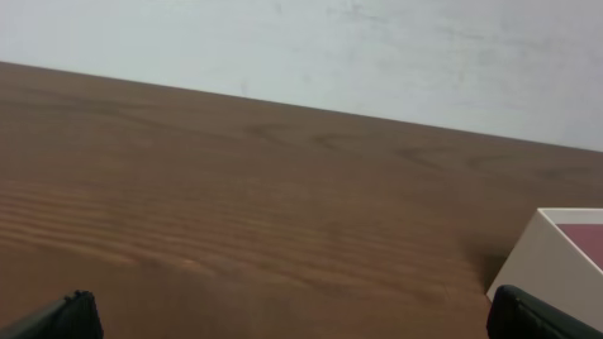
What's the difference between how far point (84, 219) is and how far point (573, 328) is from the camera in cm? about 26.8 cm
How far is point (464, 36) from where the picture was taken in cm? about 56.3 cm
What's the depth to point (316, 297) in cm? about 31.3 cm
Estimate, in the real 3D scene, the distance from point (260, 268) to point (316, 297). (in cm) about 5.0 cm
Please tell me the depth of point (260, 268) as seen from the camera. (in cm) about 32.7 cm
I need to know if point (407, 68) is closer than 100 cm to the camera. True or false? true
